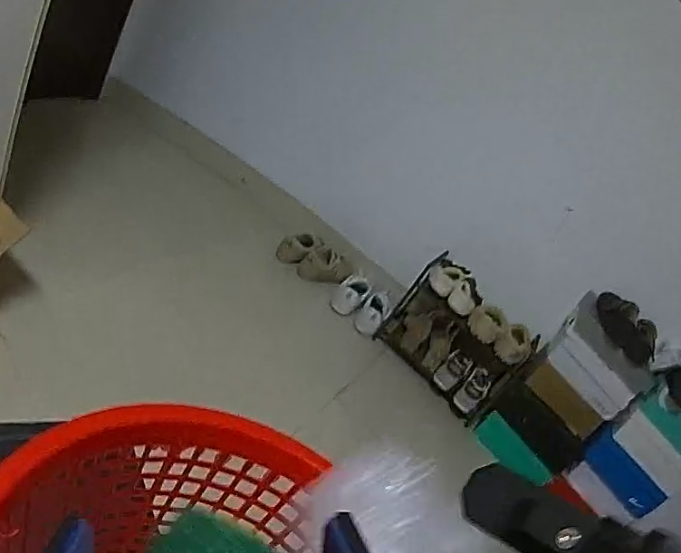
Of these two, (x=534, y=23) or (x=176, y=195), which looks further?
(x=176, y=195)

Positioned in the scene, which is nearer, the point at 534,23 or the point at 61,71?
the point at 534,23

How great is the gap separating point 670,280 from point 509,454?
72.8 cm

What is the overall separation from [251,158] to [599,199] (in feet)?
3.96

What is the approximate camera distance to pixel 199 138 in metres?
2.06

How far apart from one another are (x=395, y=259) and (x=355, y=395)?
60.3cm

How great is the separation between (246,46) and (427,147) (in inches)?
28.94

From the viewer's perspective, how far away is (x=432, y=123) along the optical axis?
1.70 metres

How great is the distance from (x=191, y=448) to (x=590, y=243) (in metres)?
1.59

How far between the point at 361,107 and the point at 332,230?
1.451ft

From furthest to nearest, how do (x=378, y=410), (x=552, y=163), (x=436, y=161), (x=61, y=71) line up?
(x=61, y=71)
(x=436, y=161)
(x=552, y=163)
(x=378, y=410)

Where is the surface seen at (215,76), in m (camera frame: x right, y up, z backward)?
(-0.423, 0.765, -1.979)

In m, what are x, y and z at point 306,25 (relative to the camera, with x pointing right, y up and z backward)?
(-0.069, 0.857, -1.774)

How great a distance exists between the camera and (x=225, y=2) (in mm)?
1861

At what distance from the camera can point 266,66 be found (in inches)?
74.13

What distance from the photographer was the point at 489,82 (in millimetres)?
1590

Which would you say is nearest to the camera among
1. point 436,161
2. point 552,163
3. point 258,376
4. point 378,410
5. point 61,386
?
point 61,386

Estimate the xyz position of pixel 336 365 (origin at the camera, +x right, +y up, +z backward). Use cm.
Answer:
(-1.0, -23.4, -147.8)

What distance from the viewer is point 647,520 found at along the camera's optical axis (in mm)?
1412

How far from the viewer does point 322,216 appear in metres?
1.96

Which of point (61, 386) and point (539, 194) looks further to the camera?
point (539, 194)

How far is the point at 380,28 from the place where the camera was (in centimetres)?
167.9

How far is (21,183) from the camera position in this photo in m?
1.40
